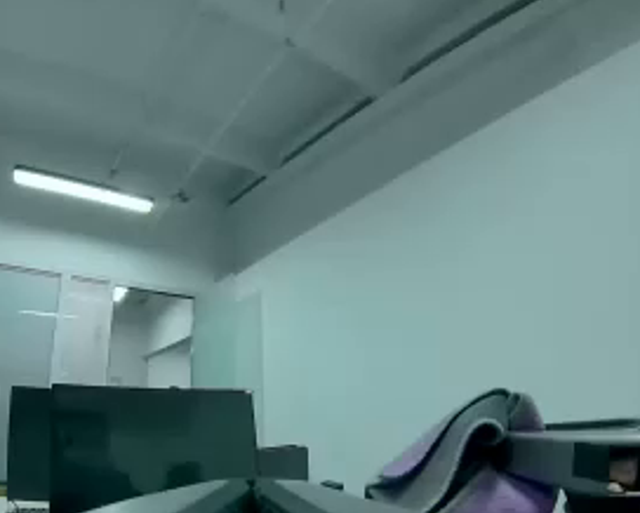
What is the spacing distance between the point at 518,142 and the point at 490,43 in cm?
86.4

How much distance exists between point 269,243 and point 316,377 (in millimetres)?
1645

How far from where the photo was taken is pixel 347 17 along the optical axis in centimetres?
250.7

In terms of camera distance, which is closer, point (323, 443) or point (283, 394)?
point (323, 443)

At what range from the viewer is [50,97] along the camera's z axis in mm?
2493

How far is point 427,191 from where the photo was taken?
253.1 cm

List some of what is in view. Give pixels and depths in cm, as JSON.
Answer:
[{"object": "cloth", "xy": [467, 467], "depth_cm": 19.4}]

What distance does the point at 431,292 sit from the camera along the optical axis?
2265mm

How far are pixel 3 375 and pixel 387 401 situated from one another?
337.4cm

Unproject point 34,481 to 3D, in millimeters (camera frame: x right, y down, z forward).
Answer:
(-911, 720, 776)

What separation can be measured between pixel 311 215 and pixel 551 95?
215.3cm

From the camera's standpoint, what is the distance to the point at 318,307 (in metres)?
2.950

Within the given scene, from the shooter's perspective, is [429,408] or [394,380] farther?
[394,380]

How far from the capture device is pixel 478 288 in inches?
81.04

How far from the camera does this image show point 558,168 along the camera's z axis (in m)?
1.908

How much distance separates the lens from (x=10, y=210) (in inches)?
113.88

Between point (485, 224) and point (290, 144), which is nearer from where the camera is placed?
point (485, 224)

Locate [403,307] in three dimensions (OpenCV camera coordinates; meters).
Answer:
(0.563, 0.330, 2.380)
